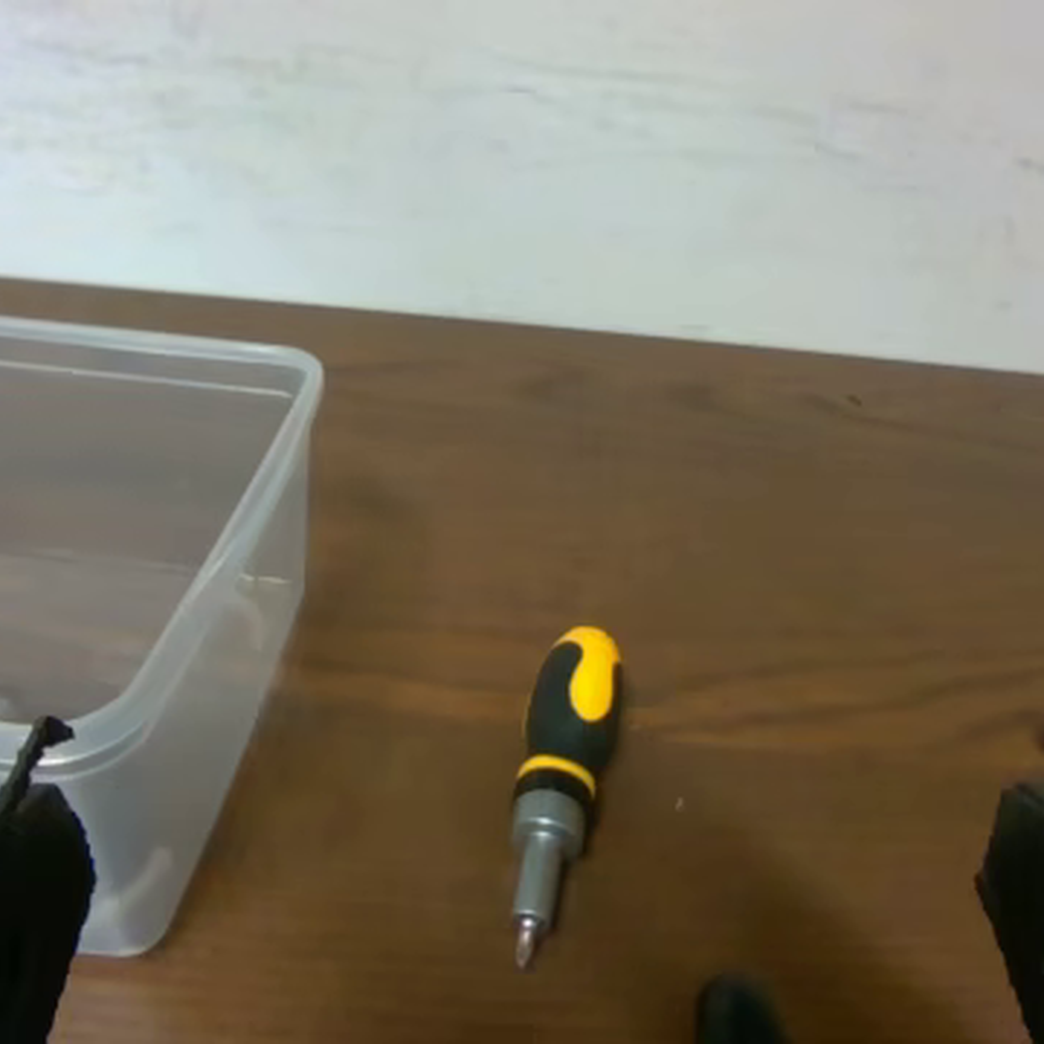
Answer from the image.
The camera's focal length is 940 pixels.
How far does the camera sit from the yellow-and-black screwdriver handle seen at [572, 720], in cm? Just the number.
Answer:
29.7
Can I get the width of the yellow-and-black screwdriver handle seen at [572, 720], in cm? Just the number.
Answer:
2.9
